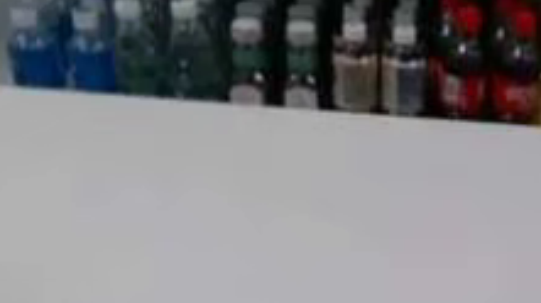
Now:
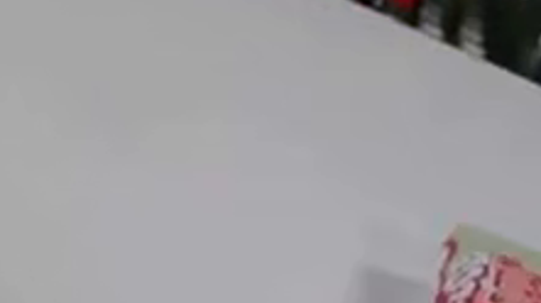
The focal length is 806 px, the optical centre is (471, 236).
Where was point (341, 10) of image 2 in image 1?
[470, 147]
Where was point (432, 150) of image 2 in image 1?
out of view
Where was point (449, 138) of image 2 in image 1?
out of view
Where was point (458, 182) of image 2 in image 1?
out of view
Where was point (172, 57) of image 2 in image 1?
out of view
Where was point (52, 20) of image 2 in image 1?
out of view
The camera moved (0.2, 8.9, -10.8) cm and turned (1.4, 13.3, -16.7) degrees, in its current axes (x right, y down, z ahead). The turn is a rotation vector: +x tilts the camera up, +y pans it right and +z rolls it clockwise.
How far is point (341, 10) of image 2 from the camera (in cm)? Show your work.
Same point in image 1: (470, 147)
Lens distortion: small
Without the rotation = (470, 147) rotated by (-1.4, -13.3, 16.7) degrees = (306, 141)
Disparity in y = 141 - 10 = 131 px
Pixels from centre = 141 - 236 = -95 px
Depth = (focal length * move down - pixels from centre * move ahead) / disparity = (806 * 8.9 - (-95) * (-10.8)) / 131 = (7173.4 - 1026) / 131 = 6147.4 / 131 = 46.9 cm
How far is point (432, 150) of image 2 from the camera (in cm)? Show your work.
Same point in image 1: out of view, so can't triangulate
Depth ≈ 39.0 cm
